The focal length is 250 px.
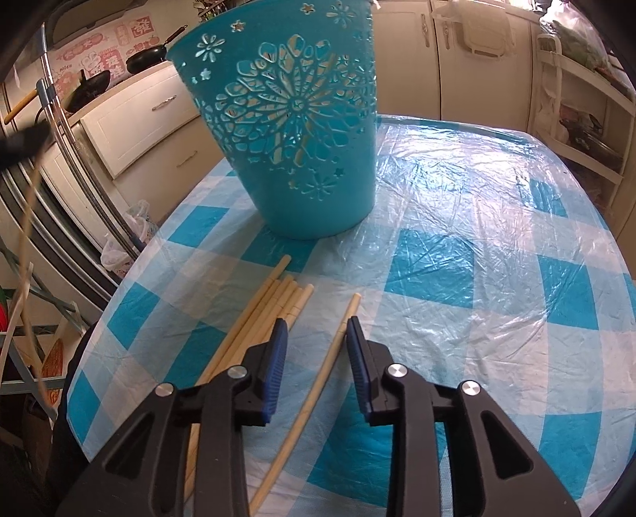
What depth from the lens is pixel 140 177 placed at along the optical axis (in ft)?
2.695

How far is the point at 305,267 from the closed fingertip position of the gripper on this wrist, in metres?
0.051

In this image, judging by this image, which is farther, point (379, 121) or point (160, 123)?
point (160, 123)

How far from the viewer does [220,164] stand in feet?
1.023

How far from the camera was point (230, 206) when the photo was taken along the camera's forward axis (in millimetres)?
233

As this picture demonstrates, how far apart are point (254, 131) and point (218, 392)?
0.119m

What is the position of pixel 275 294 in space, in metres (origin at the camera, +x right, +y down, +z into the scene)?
(-0.026, 0.017, 0.150)

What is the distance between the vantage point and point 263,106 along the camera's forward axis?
0.098 m

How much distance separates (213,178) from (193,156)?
1018mm

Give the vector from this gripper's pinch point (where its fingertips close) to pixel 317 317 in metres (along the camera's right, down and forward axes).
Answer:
(-0.001, -0.008, 0.008)

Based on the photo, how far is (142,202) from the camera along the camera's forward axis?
771 millimetres

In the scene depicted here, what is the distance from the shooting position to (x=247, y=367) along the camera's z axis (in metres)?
0.083

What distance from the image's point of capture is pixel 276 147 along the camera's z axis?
118 mm

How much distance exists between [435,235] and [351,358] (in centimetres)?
10.7

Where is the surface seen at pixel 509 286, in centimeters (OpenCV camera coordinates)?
(11.9, 1.2, 11.7)

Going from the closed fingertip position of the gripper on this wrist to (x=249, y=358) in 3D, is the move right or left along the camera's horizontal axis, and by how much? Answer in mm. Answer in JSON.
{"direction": "left", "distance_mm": 28}

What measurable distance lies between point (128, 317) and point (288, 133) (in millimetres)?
201

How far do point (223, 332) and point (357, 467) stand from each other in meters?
0.111

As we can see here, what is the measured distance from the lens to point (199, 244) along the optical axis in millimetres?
207

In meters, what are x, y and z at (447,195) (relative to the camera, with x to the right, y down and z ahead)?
(0.109, -0.060, 0.178)

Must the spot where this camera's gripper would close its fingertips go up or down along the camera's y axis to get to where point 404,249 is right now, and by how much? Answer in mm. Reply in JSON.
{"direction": "up", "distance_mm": 48}

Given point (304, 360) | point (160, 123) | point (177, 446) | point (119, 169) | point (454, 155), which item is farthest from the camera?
point (160, 123)

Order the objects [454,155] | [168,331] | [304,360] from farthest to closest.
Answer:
[454,155]
[168,331]
[304,360]

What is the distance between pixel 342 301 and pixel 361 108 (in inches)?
4.41

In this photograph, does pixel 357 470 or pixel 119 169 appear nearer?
pixel 357 470

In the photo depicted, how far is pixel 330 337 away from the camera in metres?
0.128

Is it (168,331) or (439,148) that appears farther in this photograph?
(439,148)
